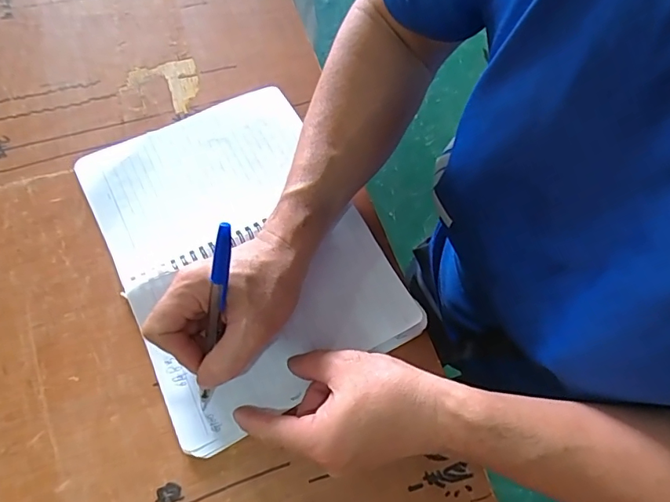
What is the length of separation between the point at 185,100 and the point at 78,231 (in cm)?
16.7

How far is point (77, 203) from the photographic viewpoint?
0.417 m

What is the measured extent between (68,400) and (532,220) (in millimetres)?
353

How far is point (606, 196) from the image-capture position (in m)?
0.235

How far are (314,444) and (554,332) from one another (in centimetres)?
17.0

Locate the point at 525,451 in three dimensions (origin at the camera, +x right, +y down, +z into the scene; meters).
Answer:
(0.111, 0.117, 0.273)

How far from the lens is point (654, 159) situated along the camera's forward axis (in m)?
0.205

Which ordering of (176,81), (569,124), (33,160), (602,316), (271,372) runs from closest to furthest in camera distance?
(569,124) → (602,316) → (271,372) → (33,160) → (176,81)

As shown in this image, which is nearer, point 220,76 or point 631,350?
point 631,350

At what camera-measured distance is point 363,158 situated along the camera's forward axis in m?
0.379

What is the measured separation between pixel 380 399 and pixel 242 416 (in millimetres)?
108

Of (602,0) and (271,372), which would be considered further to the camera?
(271,372)

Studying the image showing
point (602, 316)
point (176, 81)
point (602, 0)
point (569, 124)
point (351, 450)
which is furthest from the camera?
point (176, 81)

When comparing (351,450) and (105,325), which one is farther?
(105,325)

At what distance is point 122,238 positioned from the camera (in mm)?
400

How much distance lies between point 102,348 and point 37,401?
57 millimetres

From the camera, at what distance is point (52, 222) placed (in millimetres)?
409

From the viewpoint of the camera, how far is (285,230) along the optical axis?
34.2 centimetres

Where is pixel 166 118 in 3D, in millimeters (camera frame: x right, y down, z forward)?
(-167, -131, 464)

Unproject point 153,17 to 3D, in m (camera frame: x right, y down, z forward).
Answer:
(-0.202, -0.259, 0.520)

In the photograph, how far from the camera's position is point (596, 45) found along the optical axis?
8.08 inches

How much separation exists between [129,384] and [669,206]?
1.184ft

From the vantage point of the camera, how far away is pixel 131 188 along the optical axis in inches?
16.59
